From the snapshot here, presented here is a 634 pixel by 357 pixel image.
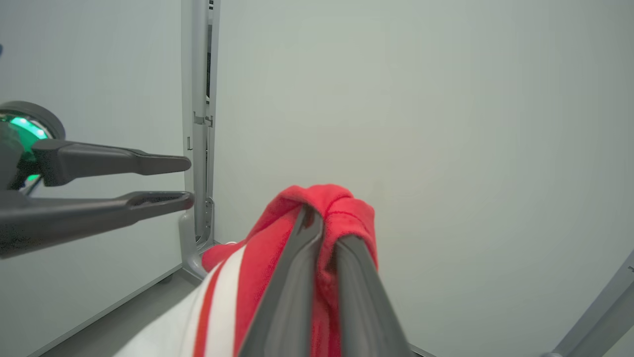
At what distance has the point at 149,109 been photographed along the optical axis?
49.9 cm

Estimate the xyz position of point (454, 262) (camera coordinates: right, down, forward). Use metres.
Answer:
(0.298, 0.182, 0.519)

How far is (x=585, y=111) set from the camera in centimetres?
36.4

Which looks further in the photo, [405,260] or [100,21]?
[405,260]

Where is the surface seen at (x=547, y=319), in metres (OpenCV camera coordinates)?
(0.469, 0.288, 0.467)

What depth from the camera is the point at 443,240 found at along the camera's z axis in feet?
1.700

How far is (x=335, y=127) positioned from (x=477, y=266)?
0.424 meters

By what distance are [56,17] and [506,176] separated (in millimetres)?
781

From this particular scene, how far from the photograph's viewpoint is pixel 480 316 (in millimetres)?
523

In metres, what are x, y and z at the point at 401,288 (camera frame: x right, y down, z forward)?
(0.208, 0.269, 0.586)

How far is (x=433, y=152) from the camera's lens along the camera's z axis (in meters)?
0.481

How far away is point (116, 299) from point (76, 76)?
1.640ft

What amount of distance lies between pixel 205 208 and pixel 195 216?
4.2 centimetres

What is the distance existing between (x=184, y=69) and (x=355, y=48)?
38.0 centimetres

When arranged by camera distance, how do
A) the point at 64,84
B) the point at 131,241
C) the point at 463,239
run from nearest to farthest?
the point at 64,84
the point at 463,239
the point at 131,241

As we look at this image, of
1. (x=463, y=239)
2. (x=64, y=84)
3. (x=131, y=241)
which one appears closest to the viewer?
(x=64, y=84)

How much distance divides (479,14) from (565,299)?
55.3cm

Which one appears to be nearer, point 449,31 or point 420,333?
point 449,31

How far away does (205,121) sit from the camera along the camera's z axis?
69.3cm

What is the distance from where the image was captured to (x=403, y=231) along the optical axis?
21.67 inches

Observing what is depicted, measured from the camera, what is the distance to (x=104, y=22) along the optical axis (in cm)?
38.4

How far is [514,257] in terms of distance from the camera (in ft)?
1.532
